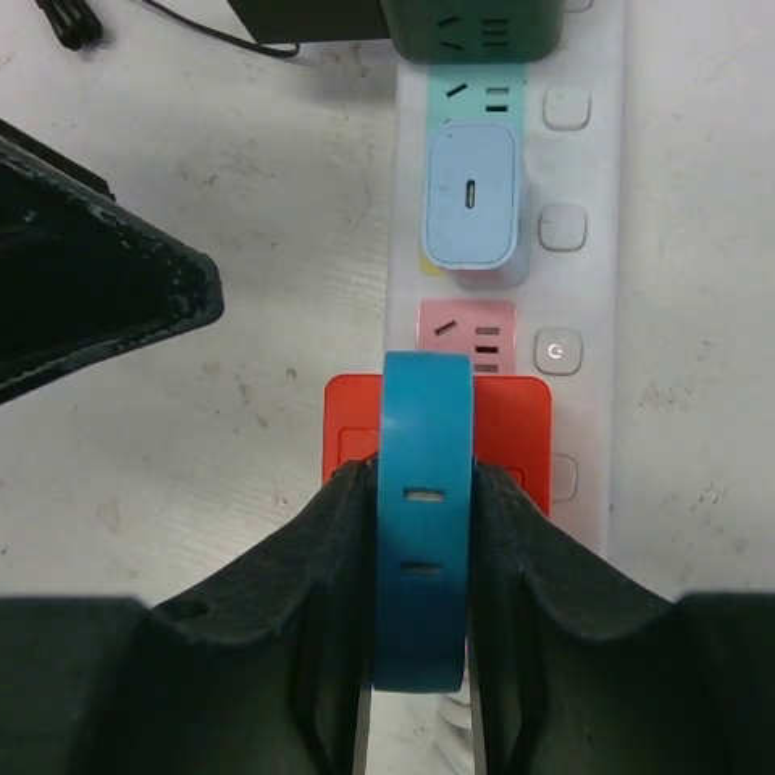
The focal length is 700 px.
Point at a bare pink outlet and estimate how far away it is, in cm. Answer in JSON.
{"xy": [460, 326], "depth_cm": 23.8}
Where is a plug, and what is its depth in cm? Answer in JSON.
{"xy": [475, 170], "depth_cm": 19.6}
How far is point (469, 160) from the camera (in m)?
0.20
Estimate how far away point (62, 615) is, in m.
0.03
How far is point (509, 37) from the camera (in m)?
0.22
